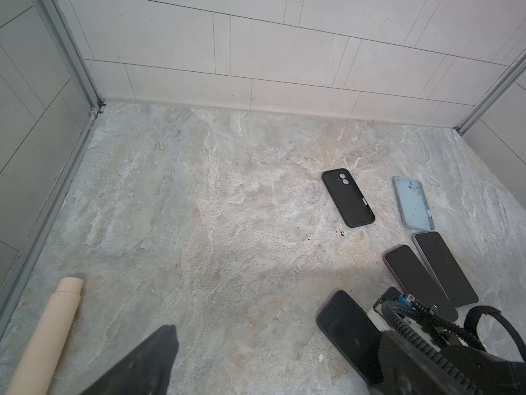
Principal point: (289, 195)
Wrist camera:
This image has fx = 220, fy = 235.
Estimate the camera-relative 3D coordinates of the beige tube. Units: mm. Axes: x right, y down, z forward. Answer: (-278, 139, 263)
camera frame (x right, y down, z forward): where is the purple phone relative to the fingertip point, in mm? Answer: (269, 65, 337)
